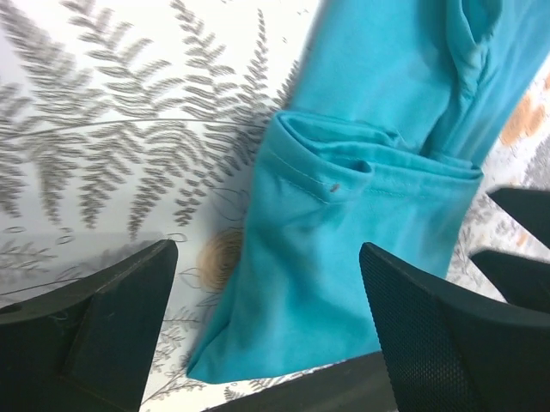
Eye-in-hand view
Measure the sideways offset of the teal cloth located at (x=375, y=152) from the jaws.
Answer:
5.5 centimetres to the right
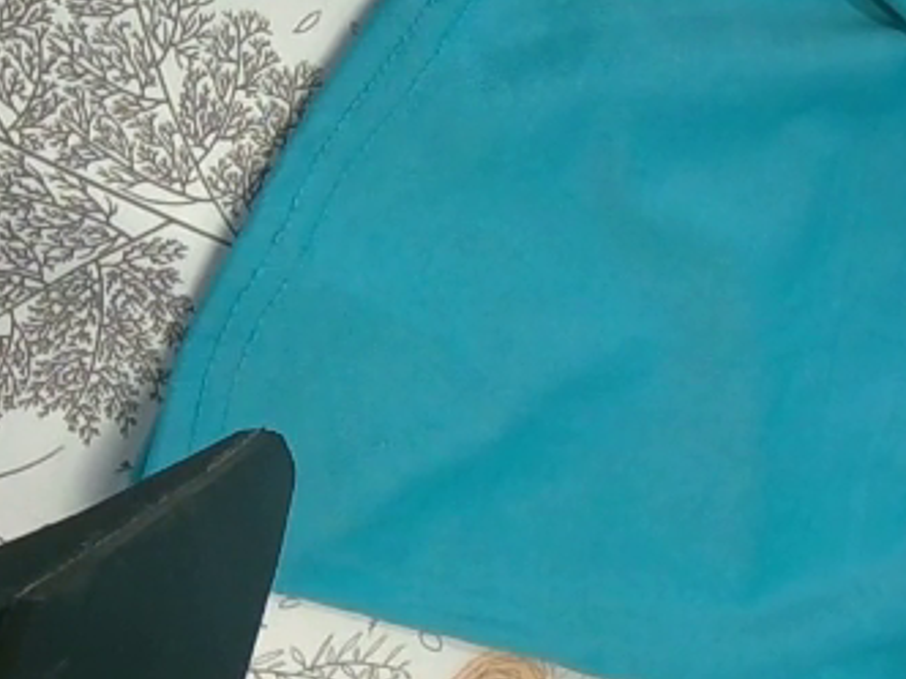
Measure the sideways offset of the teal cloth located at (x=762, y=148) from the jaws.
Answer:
4.8 centimetres to the right
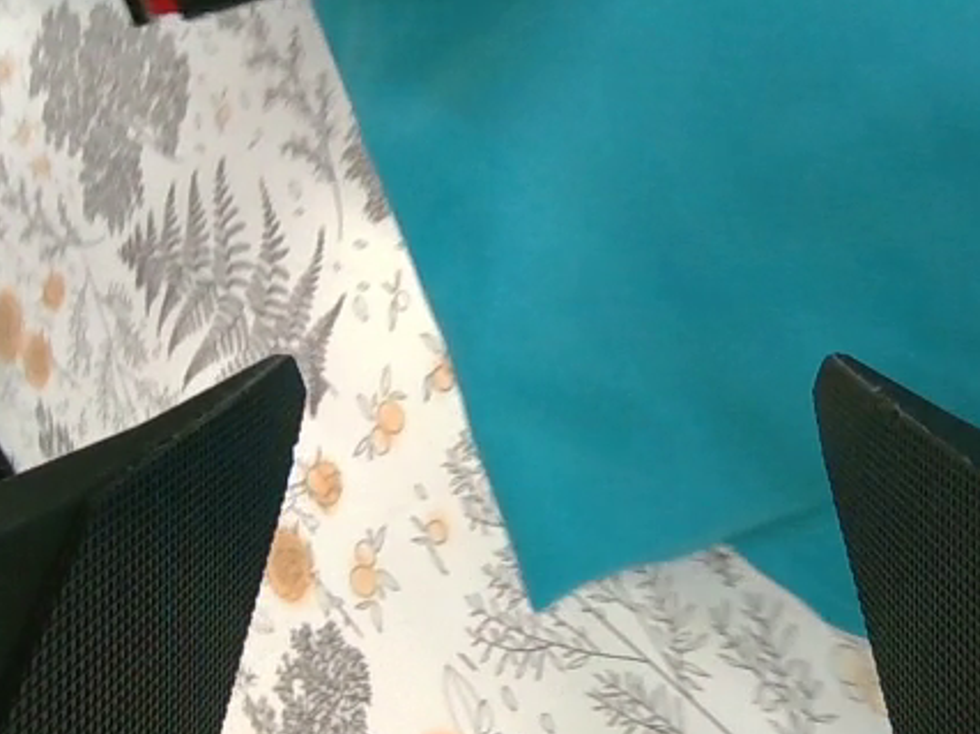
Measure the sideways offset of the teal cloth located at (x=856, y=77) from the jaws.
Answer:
6.7 centimetres to the right
